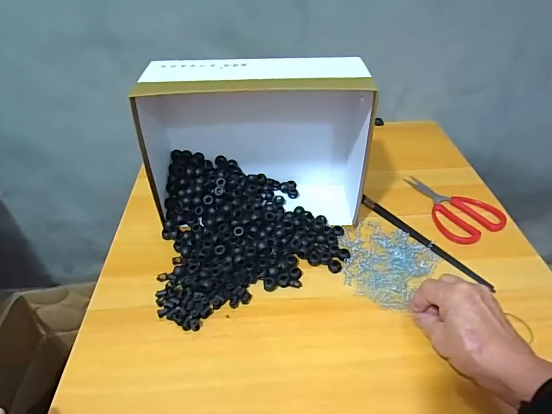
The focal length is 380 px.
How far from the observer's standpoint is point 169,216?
573mm

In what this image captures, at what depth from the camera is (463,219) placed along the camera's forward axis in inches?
22.61

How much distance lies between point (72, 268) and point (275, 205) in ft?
2.683

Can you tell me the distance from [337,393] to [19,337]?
73.7 centimetres

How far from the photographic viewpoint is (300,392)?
0.399m

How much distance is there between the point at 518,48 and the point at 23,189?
3.644 feet

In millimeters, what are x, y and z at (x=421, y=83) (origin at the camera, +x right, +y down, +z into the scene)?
(286, -243, 750)

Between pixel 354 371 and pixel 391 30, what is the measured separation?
0.603 meters

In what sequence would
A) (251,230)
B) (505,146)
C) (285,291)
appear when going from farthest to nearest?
(505,146) > (251,230) > (285,291)

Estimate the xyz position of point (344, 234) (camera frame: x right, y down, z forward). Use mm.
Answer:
(101, 40, 558)

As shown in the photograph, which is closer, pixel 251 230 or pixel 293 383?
pixel 293 383

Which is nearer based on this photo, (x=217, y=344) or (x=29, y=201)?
(x=217, y=344)

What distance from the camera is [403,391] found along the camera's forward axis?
398 mm

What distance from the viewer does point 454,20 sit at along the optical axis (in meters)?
0.680

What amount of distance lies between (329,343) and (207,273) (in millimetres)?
175

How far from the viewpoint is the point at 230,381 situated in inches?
15.92

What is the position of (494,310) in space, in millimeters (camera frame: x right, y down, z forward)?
(211, 100, 368)

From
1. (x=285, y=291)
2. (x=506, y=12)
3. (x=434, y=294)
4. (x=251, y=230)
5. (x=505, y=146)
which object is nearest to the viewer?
(x=434, y=294)

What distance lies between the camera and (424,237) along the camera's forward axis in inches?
21.46

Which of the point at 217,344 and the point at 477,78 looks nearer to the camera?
the point at 217,344

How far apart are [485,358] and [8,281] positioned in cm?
120.8

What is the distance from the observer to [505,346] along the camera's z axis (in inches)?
13.11

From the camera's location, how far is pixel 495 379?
325 mm
